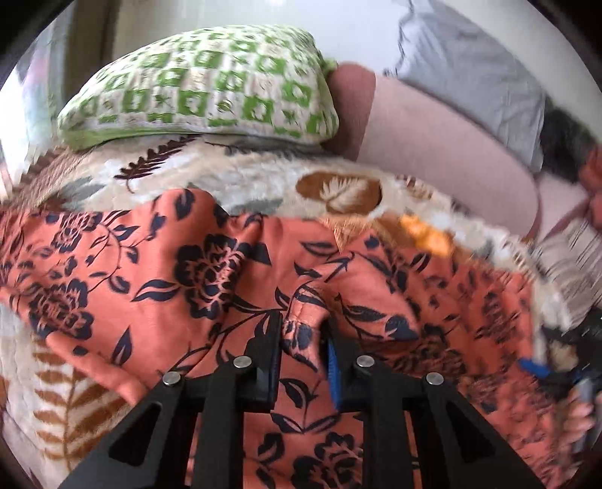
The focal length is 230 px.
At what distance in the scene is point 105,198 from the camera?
0.643 ft

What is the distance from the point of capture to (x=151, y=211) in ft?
0.536

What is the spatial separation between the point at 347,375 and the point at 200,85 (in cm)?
36.0

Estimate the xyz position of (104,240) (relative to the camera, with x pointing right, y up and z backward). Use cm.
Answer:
(-17.7, 1.6, -15.2)

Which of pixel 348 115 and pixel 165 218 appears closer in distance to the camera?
pixel 165 218

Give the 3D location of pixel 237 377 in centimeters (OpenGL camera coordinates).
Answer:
(-2.1, -3.9, -6.7)

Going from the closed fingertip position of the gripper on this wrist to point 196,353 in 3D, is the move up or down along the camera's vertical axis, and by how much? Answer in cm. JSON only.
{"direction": "down", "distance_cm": 2.1}

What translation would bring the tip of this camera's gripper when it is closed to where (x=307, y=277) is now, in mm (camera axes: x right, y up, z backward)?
(6, 20, -46)

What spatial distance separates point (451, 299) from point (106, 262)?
0.332 metres

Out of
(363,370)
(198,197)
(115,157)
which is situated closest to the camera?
(363,370)

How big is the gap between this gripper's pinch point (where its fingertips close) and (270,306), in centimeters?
3.7

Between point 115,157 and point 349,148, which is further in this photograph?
point 349,148

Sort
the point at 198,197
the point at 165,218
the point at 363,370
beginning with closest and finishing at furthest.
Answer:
the point at 363,370 < the point at 165,218 < the point at 198,197

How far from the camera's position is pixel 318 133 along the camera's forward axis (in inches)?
12.36

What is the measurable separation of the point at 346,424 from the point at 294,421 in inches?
1.39

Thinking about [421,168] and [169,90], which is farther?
[421,168]

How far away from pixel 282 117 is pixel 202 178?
14.3 centimetres

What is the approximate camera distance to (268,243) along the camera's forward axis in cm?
18.6

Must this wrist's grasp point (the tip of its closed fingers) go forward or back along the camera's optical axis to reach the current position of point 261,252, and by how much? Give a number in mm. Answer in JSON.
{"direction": "forward", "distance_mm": 49}

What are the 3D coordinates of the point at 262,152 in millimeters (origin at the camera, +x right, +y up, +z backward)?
(-55, 157, -312)

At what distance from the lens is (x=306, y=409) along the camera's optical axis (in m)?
0.120

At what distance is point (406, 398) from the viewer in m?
0.060

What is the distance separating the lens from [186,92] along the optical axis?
0.760 feet

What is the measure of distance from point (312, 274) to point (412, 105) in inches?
18.29

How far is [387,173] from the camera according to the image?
0.412 meters

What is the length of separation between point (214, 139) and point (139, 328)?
297 millimetres

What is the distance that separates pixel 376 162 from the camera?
1.398 feet
